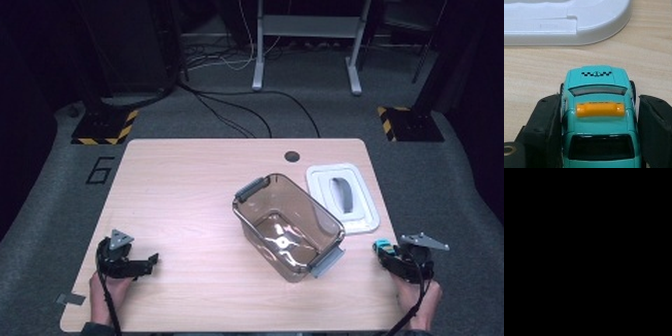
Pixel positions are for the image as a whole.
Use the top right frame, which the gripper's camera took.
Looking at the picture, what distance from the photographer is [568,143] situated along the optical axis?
0.279ft

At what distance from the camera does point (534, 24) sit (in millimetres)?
154

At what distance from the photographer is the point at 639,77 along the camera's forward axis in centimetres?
14.1

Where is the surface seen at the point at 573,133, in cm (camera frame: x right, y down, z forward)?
(-0.6, 1.9, 8.6)

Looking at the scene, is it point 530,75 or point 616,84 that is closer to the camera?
point 616,84

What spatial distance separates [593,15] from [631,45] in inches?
1.29

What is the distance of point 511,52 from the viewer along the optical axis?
15.4 centimetres

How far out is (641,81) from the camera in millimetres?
140

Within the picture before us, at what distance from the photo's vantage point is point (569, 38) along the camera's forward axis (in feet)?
0.498

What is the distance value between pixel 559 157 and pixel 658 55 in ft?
0.323

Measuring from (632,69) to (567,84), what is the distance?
0.058m

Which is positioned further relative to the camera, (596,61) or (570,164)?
(596,61)

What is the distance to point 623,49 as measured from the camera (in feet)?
0.504

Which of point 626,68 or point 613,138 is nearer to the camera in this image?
point 613,138

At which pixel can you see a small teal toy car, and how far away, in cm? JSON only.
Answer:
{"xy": [600, 129], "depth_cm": 8.6}

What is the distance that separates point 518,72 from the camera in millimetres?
145

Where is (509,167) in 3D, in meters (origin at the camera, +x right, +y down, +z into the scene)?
(-0.021, 0.022, 0.058)
